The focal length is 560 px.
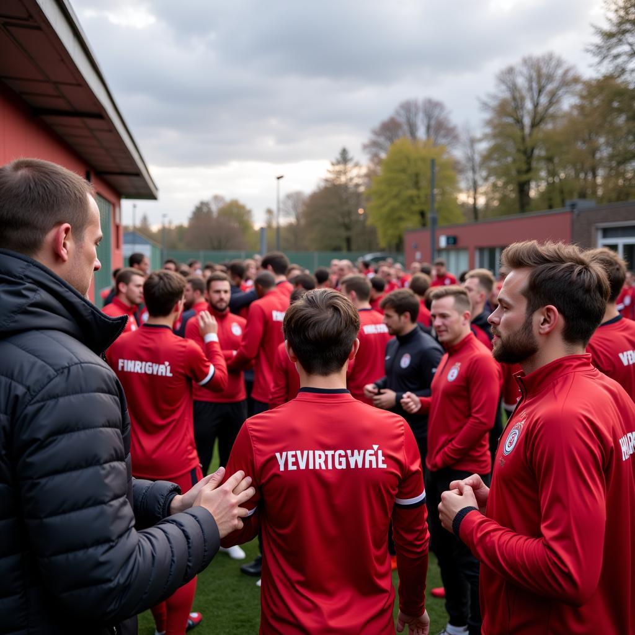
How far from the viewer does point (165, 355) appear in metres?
3.87

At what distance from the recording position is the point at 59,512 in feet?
4.45

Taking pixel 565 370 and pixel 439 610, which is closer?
pixel 565 370

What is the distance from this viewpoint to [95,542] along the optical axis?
139 centimetres

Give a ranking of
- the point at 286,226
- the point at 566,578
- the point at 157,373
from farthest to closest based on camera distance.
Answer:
the point at 286,226 > the point at 157,373 > the point at 566,578

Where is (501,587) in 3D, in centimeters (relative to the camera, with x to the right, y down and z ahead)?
(66, 97, 200)

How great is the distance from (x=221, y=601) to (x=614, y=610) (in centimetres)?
325

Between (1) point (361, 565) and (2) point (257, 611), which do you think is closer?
(1) point (361, 565)

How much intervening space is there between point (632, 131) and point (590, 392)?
29430mm

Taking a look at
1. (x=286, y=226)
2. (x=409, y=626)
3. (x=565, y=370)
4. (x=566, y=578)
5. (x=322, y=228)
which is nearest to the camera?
(x=566, y=578)

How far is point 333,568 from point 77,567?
39.9 inches

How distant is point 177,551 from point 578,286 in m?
1.61

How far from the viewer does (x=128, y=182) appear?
41.4 feet

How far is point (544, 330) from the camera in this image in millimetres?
2033

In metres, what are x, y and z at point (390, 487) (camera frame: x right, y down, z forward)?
(0.28, 0.66, 2.16)

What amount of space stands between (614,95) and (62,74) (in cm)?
2819

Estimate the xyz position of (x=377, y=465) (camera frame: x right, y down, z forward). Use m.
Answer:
(0.23, 0.56, 2.10)

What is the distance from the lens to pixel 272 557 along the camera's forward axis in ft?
7.06

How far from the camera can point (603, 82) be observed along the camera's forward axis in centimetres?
2684

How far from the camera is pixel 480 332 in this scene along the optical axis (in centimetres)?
596

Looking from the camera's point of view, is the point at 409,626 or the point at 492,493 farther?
the point at 409,626

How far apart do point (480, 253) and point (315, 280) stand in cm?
3153

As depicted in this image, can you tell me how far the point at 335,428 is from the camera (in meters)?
2.09
